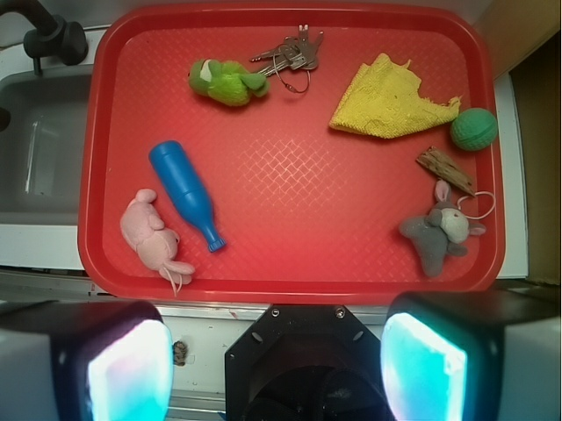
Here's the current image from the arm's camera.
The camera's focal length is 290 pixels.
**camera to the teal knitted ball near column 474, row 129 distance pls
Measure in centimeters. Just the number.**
25.5

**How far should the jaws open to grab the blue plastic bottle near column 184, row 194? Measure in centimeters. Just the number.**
3.3

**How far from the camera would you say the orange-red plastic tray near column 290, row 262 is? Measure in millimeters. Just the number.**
285

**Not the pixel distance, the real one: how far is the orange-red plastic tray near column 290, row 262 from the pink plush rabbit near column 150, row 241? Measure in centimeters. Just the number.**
13.3

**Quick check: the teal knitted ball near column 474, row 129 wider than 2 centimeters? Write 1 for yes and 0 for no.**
1

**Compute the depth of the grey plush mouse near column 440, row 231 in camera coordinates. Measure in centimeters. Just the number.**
26.0

